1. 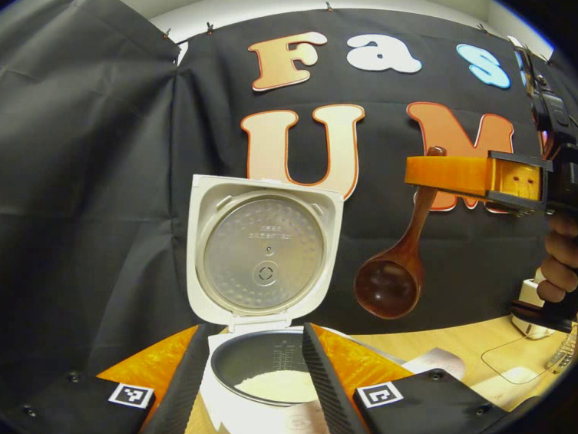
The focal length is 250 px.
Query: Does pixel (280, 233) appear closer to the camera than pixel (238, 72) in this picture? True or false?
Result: True
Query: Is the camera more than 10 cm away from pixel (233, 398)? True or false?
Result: True
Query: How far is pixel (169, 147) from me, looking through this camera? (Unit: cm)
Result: 69.9 cm
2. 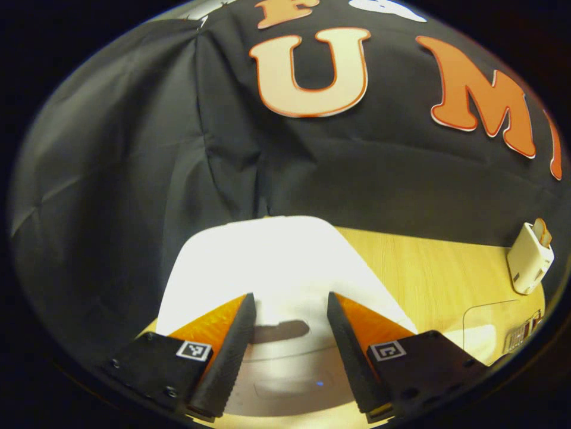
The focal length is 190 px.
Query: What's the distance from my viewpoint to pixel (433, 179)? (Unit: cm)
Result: 19.9 cm
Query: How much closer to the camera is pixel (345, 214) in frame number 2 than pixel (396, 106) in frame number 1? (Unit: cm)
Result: 23.3 cm
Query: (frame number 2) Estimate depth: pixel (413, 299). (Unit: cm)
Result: 16.7 cm
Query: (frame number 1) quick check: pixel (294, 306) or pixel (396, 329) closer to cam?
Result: Pixel (294, 306)
